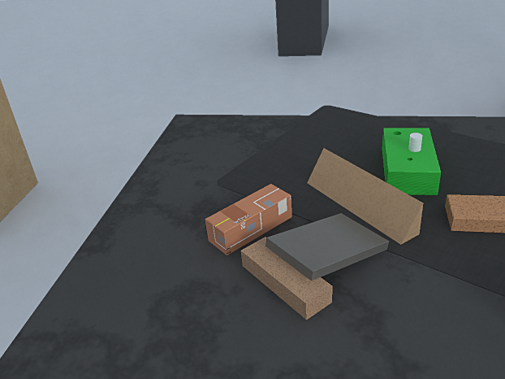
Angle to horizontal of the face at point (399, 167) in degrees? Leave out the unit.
1
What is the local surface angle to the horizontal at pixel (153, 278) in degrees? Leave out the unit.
0
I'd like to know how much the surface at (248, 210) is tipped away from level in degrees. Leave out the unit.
0
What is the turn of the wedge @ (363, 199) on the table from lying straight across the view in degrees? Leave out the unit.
56
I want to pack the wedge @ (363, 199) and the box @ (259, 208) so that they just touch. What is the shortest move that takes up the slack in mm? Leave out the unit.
60
